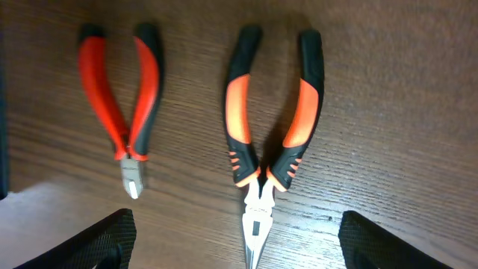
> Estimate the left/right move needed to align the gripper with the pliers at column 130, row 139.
Best guess: 6.9 cm left.
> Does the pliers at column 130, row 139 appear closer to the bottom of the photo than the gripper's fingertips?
No.
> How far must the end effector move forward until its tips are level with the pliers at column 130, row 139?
About 6.7 cm.
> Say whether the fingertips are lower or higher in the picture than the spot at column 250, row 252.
In the picture, the fingertips appear higher than the spot at column 250, row 252.
